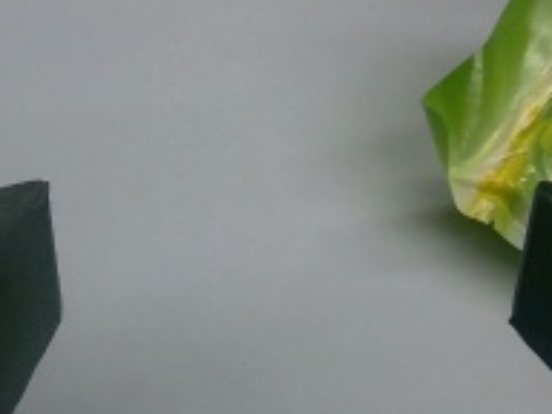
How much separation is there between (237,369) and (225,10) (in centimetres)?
20.6

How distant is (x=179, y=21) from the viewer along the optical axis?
322mm

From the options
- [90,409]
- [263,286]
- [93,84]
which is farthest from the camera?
[93,84]

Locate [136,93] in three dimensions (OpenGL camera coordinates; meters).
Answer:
(-0.063, 0.050, -0.281)

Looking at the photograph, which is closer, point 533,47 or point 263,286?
point 263,286

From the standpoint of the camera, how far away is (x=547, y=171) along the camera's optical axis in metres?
0.257

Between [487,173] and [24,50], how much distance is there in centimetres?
20.7

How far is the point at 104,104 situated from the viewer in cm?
27.1

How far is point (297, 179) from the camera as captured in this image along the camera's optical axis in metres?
0.273

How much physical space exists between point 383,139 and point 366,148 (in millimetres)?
13

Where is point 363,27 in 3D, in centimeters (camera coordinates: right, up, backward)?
(4.9, 10.1, -36.3)

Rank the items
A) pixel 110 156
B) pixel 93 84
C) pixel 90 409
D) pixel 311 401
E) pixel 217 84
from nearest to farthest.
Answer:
pixel 90 409 → pixel 311 401 → pixel 110 156 → pixel 93 84 → pixel 217 84

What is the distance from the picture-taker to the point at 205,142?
27.3 centimetres

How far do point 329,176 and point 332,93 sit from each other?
0.058 m

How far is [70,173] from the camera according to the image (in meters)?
0.242

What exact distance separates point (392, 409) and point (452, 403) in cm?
2.5

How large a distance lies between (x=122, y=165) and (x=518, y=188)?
6.29 inches

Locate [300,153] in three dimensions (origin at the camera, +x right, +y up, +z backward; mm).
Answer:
(10, 23, -283)

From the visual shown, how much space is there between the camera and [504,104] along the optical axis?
0.259 m

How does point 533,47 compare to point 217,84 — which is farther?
point 217,84

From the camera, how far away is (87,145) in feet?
0.833

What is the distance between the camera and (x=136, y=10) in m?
0.319
